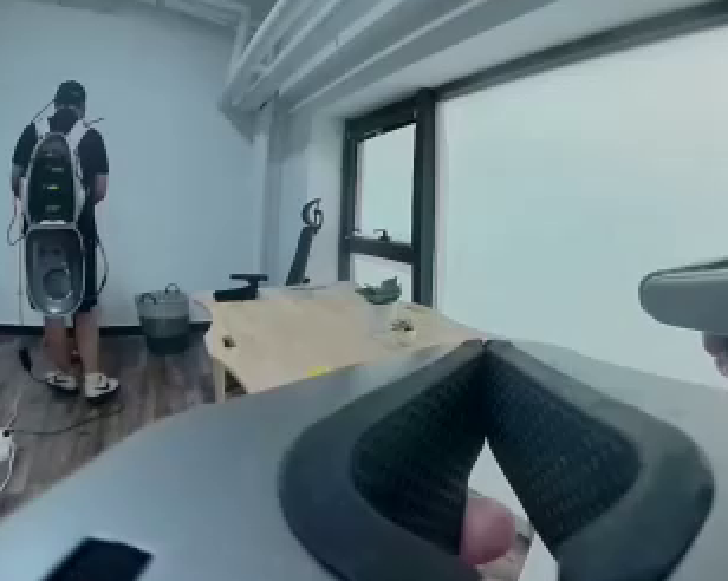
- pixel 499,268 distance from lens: 150 centimetres
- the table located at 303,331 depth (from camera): 124 centimetres
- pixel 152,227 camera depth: 304 centimetres
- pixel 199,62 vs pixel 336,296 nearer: pixel 336,296
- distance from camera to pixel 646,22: 68 centimetres
